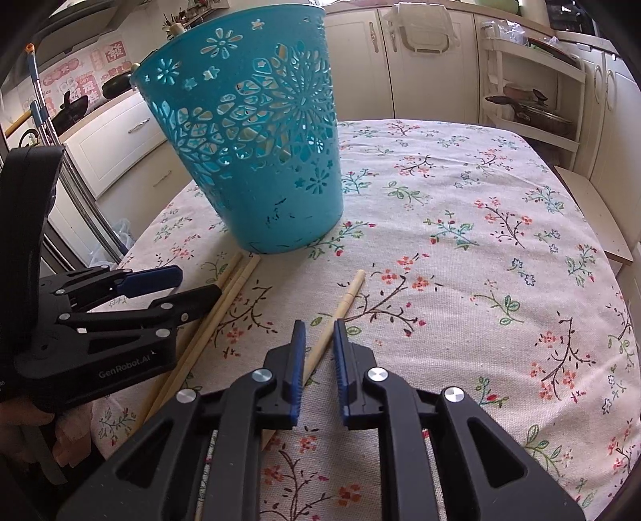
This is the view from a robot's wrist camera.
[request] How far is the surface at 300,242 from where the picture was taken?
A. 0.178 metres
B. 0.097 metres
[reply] A. 0.178 metres
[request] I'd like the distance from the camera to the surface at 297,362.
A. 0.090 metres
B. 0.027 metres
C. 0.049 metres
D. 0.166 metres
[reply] A. 0.090 metres
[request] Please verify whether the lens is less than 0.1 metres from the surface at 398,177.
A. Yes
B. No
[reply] B. No
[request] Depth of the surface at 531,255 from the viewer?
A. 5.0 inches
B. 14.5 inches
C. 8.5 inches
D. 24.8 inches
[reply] A. 5.0 inches
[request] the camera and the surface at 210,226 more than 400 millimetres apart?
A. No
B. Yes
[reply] A. No
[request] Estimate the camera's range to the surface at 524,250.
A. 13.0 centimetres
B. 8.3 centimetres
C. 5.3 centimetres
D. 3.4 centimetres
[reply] A. 13.0 centimetres
